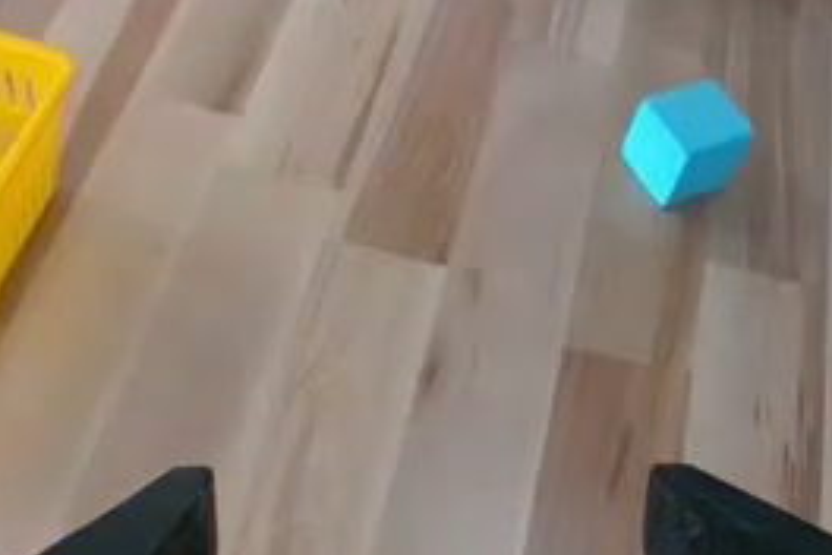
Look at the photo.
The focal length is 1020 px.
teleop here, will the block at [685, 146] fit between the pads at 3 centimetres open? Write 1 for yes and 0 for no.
0

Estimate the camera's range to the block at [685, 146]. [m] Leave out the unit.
0.360

